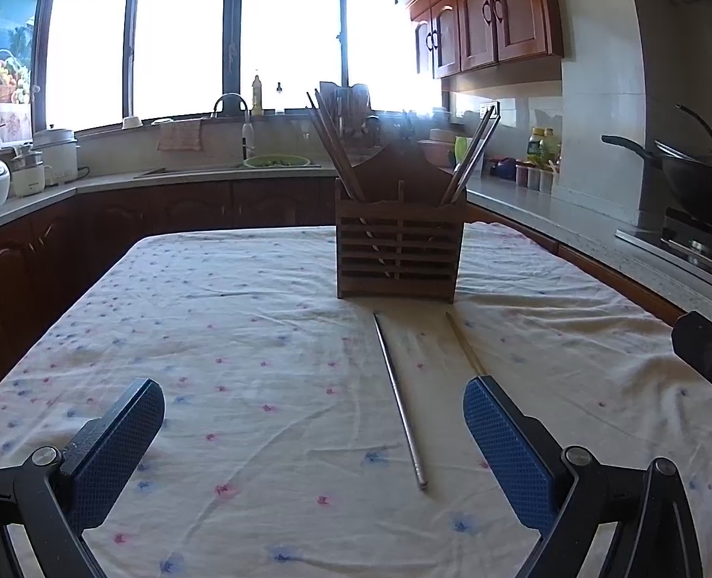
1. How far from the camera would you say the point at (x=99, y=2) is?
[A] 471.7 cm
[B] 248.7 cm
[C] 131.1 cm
C
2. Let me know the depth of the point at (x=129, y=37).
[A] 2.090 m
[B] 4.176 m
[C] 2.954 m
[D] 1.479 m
D
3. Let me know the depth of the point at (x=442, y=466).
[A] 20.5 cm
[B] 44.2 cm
A
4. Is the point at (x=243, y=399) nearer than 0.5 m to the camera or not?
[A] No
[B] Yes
B
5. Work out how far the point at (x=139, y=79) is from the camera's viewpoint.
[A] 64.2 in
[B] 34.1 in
A
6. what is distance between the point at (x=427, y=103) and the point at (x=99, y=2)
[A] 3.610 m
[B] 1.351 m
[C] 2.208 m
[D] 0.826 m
C
